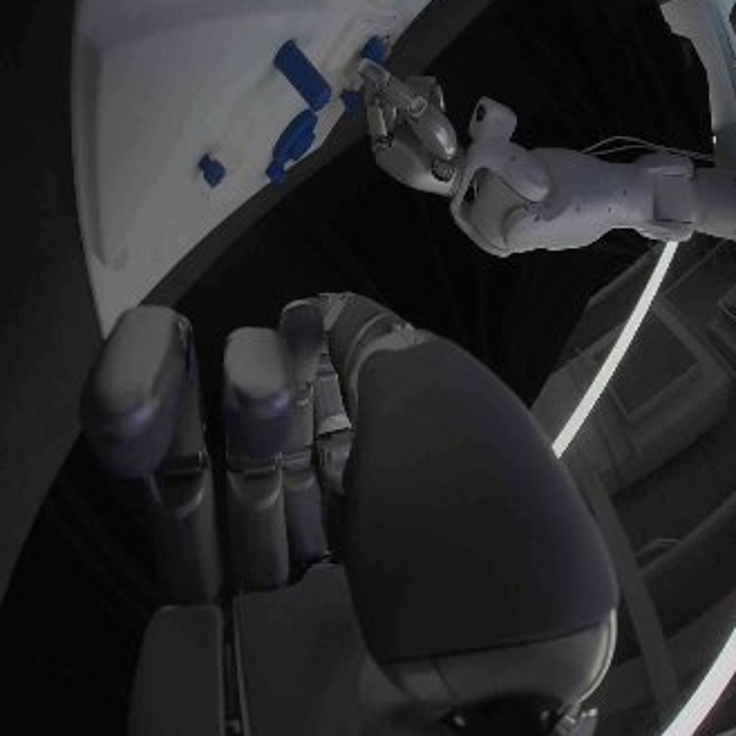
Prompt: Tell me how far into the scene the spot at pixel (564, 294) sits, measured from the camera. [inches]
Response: Looks like 43.6 in.

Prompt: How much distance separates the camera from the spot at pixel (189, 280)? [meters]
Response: Depth: 0.341 m.

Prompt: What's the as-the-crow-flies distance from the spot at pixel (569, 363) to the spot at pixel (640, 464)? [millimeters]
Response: approx 923 mm

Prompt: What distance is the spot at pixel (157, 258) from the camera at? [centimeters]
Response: I'd estimate 21.1 cm.

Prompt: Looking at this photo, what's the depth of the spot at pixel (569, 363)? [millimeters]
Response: Estimated at 2259 mm.

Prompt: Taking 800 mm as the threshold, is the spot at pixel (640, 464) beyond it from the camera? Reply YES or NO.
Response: YES

